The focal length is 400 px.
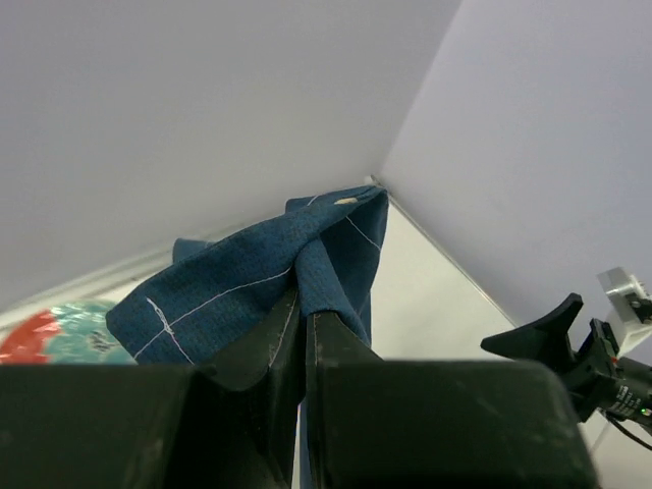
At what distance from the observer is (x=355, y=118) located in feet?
2.64

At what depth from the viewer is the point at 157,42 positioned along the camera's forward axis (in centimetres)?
44.0

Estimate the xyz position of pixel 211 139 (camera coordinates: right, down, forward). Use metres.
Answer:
(-0.167, -0.169, 0.601)

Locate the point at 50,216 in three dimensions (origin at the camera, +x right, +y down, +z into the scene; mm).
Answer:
(-360, -46, 522)

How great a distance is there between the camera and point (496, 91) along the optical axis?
0.74 meters

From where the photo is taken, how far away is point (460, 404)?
32 millimetres

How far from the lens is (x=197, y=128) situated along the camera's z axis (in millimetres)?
570

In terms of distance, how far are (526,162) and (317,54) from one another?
0.44m

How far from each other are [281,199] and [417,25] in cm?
41.9

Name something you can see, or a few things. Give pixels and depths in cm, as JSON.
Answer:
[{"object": "cloth", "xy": [256, 286], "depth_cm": 13.2}]

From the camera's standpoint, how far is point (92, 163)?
50.2 cm

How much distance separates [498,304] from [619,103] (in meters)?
0.47

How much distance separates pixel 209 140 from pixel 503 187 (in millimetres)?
574

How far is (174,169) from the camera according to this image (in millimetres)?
603

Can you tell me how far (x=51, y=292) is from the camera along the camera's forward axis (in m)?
0.63

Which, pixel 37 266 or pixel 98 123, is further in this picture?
pixel 37 266

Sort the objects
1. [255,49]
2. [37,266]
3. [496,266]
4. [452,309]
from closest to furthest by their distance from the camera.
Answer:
1. [255,49]
2. [37,266]
3. [452,309]
4. [496,266]

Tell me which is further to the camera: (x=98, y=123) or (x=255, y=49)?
(x=255, y=49)
